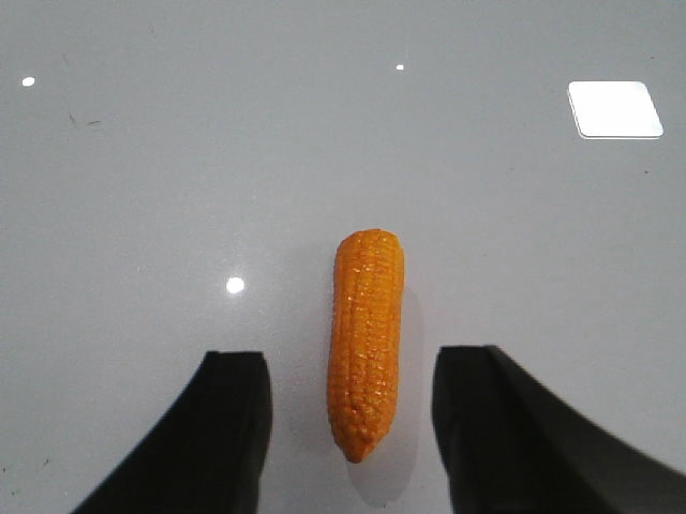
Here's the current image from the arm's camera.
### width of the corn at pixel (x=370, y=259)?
The breadth of the corn at pixel (x=370, y=259) is about 3.7 cm.

